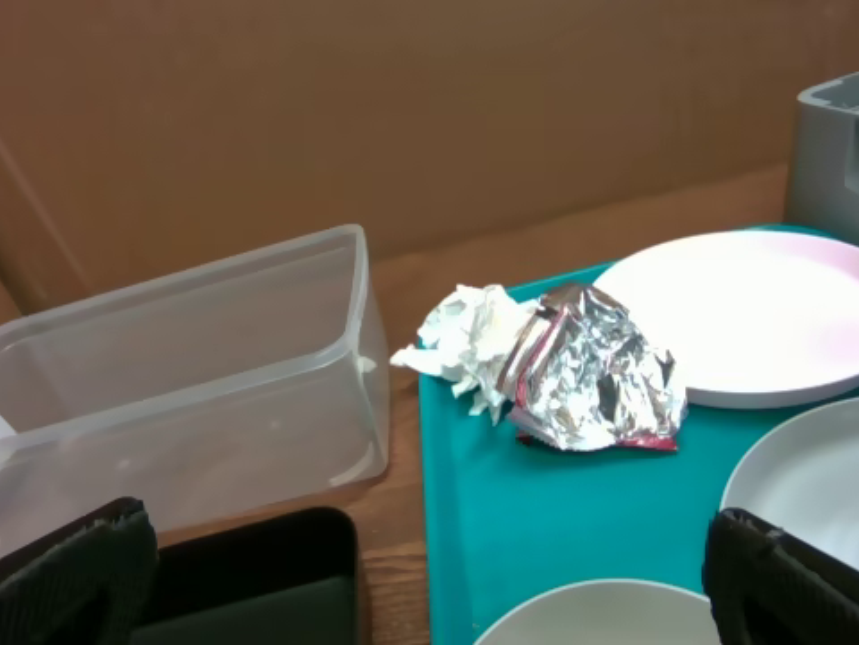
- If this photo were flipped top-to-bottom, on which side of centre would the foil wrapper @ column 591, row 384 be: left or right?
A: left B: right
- B
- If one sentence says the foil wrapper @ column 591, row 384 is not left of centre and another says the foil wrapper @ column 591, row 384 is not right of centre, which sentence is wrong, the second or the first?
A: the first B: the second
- B
